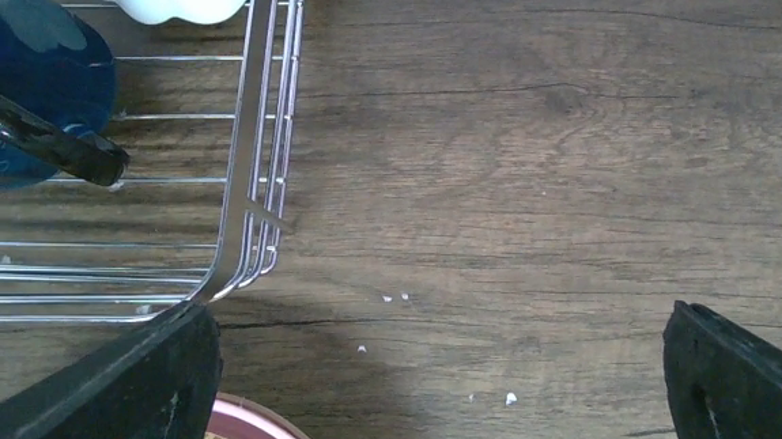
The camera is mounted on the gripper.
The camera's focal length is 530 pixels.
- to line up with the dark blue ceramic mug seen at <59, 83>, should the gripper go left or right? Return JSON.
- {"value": "left"}
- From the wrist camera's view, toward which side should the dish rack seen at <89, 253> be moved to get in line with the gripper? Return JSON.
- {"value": "right"}
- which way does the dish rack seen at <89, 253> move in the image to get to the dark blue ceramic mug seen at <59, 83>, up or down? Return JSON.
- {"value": "up"}
